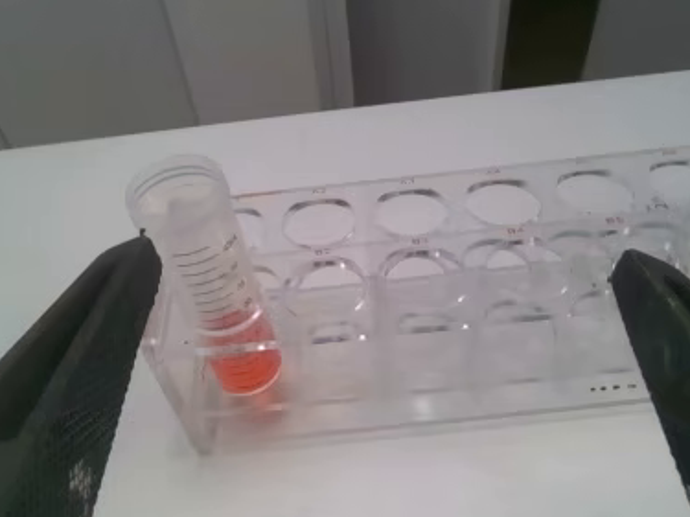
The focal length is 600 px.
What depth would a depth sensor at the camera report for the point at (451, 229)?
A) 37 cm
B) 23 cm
B)
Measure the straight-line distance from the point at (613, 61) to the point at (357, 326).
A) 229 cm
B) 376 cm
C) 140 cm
C)
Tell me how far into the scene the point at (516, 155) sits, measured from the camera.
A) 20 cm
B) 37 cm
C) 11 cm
B)
